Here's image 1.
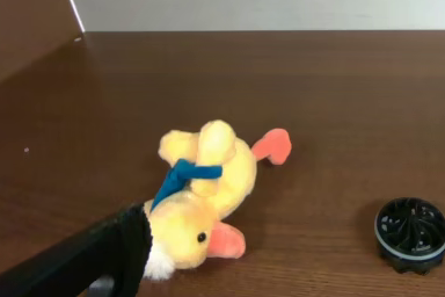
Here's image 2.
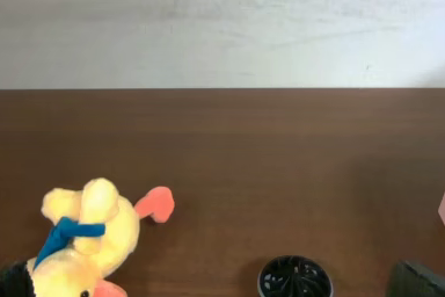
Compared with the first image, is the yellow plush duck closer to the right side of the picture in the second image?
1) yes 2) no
2
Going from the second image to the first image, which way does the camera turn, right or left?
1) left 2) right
1
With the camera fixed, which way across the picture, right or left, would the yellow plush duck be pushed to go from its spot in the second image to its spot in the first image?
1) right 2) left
1
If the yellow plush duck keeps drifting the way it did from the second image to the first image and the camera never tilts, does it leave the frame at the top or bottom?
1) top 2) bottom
1
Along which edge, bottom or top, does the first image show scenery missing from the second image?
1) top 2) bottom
2
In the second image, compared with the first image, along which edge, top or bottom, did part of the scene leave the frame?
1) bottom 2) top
1
